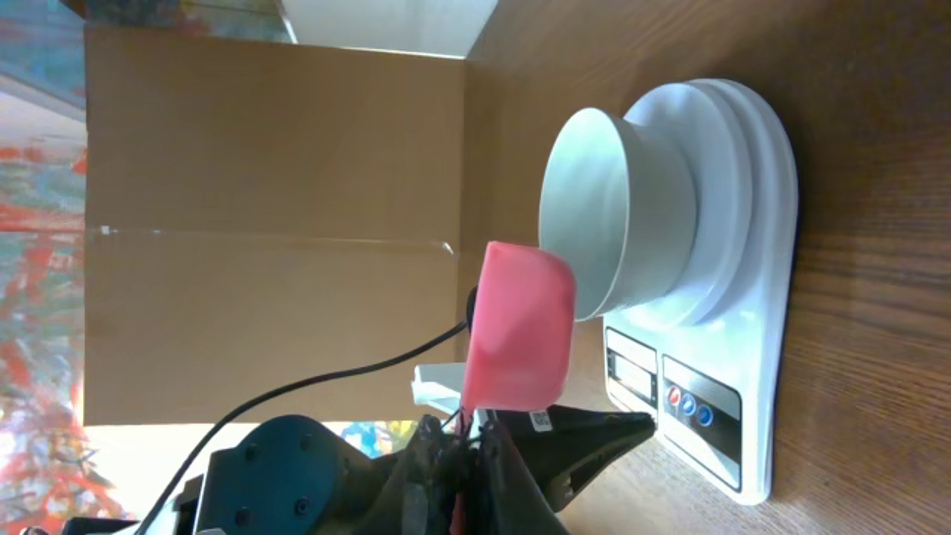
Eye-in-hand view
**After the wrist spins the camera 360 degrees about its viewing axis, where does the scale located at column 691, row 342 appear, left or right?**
right

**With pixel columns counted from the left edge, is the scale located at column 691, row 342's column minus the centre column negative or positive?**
positive

